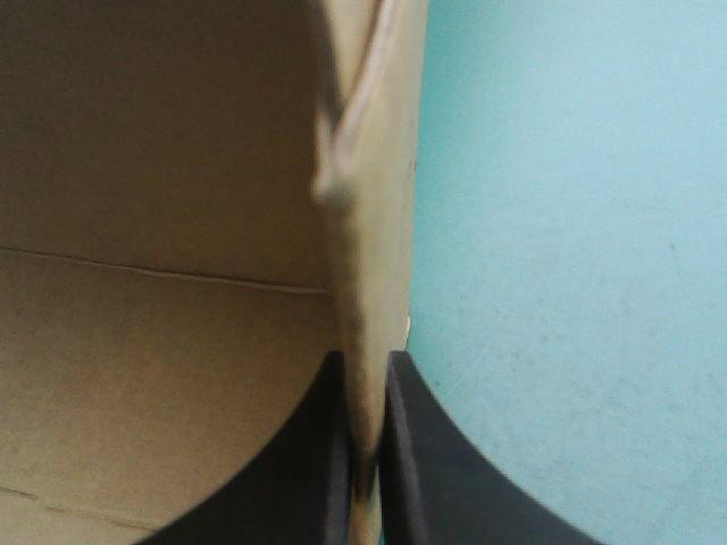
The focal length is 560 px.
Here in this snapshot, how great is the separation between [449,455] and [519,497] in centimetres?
1.3

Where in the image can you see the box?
[170, 170]

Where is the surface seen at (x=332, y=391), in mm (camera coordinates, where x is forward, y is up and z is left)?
(99, -26, 5)

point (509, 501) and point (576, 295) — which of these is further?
point (576, 295)

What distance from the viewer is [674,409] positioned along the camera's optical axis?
0.210 metres

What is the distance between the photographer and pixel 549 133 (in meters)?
0.275

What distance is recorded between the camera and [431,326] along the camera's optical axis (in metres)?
0.235

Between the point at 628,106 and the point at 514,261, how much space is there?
0.344 feet

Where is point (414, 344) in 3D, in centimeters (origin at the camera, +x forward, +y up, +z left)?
(23.2, -4.1, -2.2)

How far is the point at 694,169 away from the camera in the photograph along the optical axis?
25.7cm

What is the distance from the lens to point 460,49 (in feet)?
1.008

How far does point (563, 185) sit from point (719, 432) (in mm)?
116

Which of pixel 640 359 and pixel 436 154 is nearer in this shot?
pixel 640 359

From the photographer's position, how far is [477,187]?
0.264 metres

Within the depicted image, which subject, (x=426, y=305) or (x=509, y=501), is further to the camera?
(x=426, y=305)

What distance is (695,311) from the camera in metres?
0.227

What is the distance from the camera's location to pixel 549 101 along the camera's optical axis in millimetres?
284
